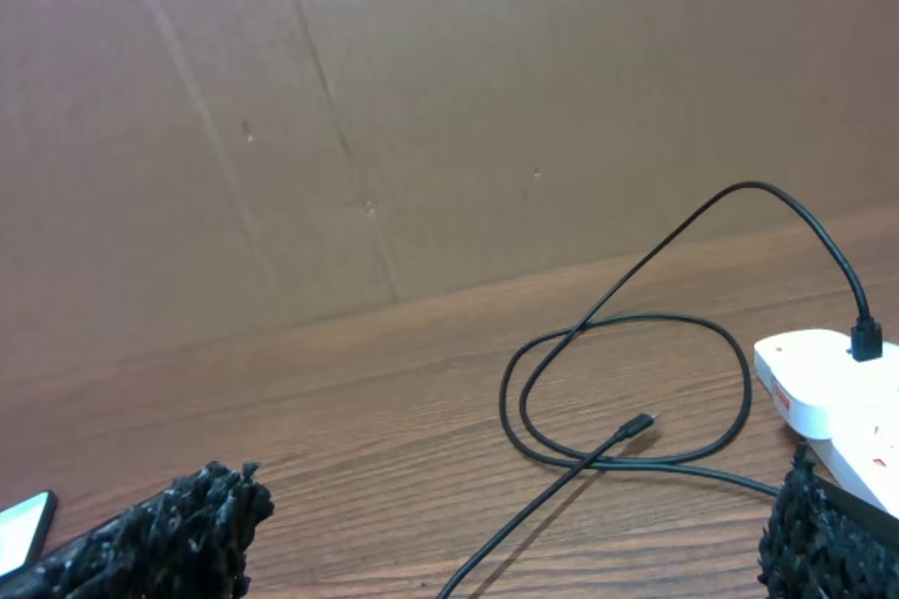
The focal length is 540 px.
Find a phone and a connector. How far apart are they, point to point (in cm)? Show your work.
Phone: pixel (19, 524), depth ≈ 41.2 cm
Connector: pixel (866, 331), depth ≈ 28.1 cm
Gap across the image ≈ 58.7 cm
Depth gap = 41.2 − 28.1 = 13.1 cm
Straight-line distance = √(gap across the image² + depth gap²) = √(58.7² + 13.1²) = 60.1 cm
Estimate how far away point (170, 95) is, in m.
0.56
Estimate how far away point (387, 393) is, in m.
0.48
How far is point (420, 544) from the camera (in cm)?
32.0
